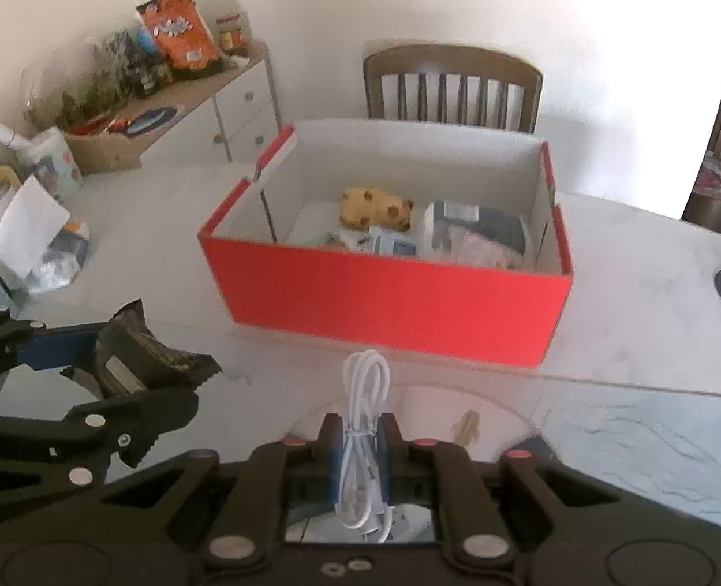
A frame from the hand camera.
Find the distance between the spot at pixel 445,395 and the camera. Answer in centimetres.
33.0 cm
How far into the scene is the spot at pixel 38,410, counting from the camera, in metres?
0.339 m
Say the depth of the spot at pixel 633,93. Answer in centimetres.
89.4 cm
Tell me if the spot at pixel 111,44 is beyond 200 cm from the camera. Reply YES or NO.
NO
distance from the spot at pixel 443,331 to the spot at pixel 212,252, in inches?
7.5 in
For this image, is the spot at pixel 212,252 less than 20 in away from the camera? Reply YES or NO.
YES
